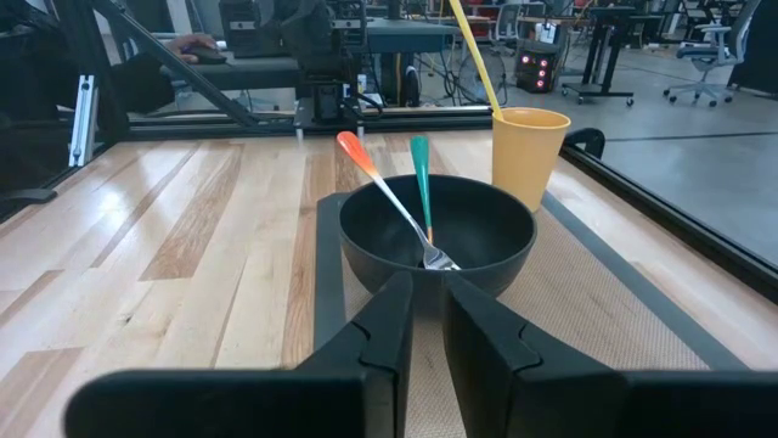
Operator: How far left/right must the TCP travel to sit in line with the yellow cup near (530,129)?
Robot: 128 millimeters right, approximately.
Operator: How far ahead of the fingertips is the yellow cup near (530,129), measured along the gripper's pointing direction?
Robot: Still 299 millimeters.
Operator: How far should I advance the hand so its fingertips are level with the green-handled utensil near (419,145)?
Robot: 269 millimeters more.
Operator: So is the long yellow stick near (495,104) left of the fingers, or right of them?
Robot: Right, I think.
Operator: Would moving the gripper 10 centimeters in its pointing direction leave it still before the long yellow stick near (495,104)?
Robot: Yes
